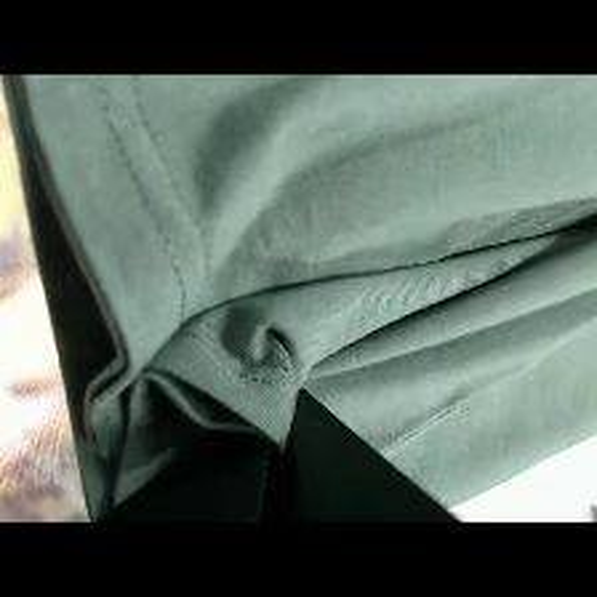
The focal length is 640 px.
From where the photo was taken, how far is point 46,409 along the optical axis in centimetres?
18.7

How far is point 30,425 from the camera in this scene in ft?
0.62

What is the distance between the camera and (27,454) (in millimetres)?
191

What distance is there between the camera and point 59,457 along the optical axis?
195 millimetres

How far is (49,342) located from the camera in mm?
177
